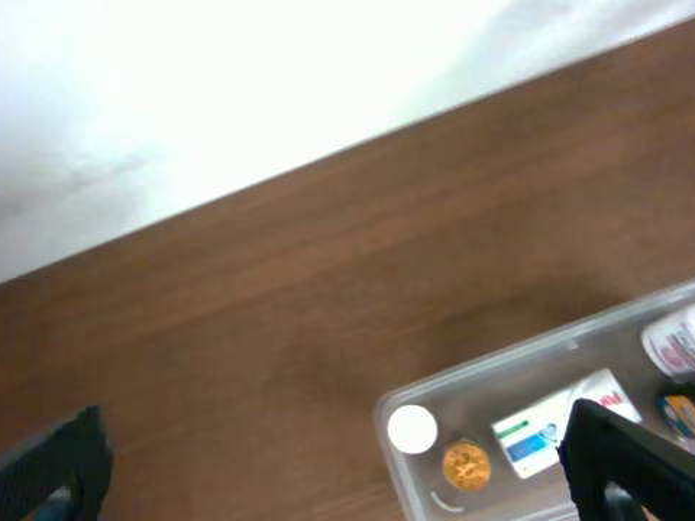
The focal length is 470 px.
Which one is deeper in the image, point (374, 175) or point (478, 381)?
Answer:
point (374, 175)
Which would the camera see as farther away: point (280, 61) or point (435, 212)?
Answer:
point (435, 212)
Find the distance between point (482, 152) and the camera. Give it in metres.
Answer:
0.584
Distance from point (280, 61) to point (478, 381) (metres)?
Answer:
0.382
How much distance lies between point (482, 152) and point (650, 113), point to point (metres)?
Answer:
0.199
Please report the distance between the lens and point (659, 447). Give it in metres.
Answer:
0.072
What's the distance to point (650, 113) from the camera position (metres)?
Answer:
0.559
